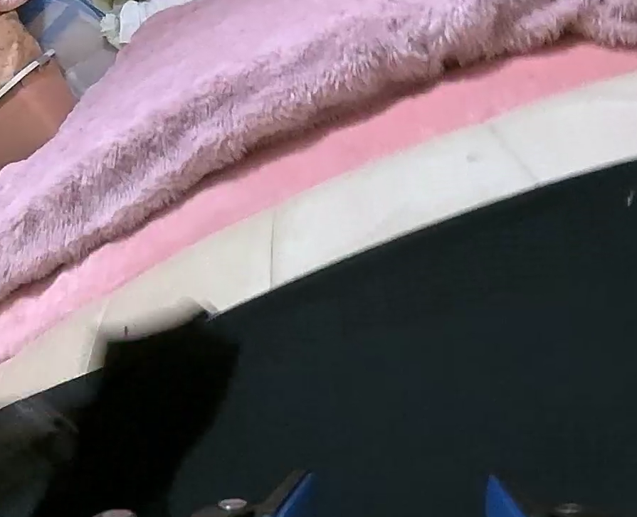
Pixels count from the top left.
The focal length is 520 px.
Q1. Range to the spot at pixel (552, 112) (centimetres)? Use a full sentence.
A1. Measured from the camera, the spot at pixel (552, 112) is 37.9 centimetres away.

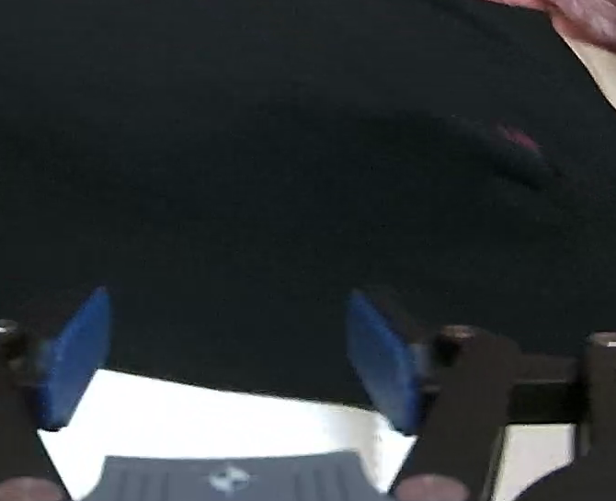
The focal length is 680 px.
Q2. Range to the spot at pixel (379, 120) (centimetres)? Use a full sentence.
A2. Measured from the camera, the spot at pixel (379, 120) is 34.0 centimetres away.

